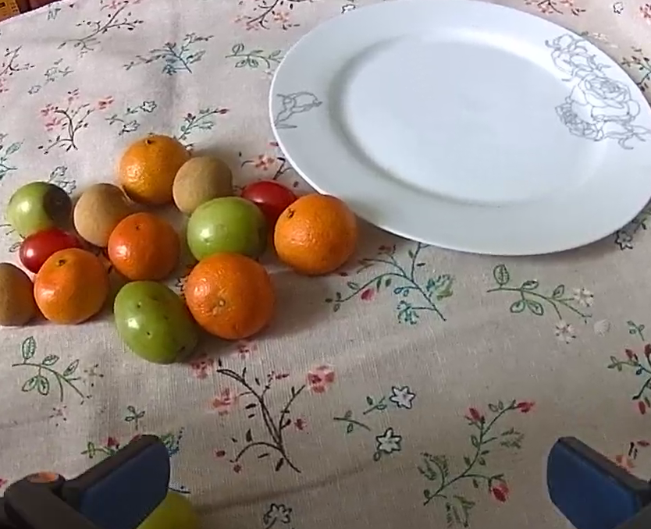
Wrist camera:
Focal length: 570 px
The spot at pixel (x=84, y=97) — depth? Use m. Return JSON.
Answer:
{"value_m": 0.328}
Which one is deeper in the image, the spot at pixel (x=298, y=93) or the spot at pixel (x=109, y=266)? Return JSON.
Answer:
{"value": "spot at pixel (x=298, y=93)"}
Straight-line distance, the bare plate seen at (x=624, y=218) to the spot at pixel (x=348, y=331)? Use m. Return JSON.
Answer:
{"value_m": 0.134}
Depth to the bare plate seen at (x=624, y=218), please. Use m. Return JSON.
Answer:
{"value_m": 0.236}
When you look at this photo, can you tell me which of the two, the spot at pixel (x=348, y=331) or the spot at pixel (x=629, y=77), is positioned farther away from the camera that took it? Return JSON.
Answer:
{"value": "spot at pixel (x=629, y=77)"}
